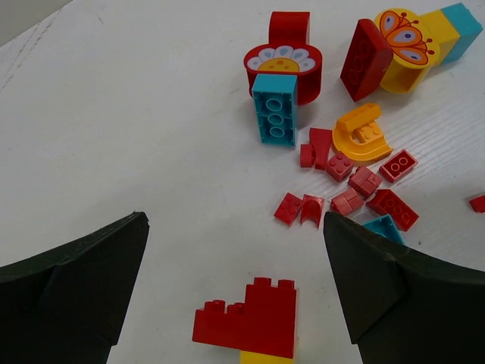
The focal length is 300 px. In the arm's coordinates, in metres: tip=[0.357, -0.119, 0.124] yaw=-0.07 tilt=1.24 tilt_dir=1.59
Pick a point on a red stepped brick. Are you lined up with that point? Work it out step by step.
Red stepped brick: pixel (251, 326)
Where the gripper would land, going straight down: (270, 248)
Error right in the picture ≈ -0.003 m
Error up in the picture ≈ -0.055 m
Picture right, in the arm's axes = (cos(yaw), sin(yaw)) = (cos(-0.07), sin(-0.07)) = (0.998, -0.070)
Picture up, in the arm's axes = (-sin(yaw), cos(yaw)) = (0.070, 0.998)
Move = error right · picture right + error up · picture up = -0.003 · (0.998, -0.070) + (-0.055) · (0.070, 0.998) = (-0.007, -0.055) m
Target = tip + move = (0.357, -0.119) + (-0.007, -0.055) = (0.350, -0.174) m
Length of the move = √((-0.007)² + (-0.055)²) = 0.055 m
Lined up (within 0.02 m)? 0.055 ≥ 0.02, so no
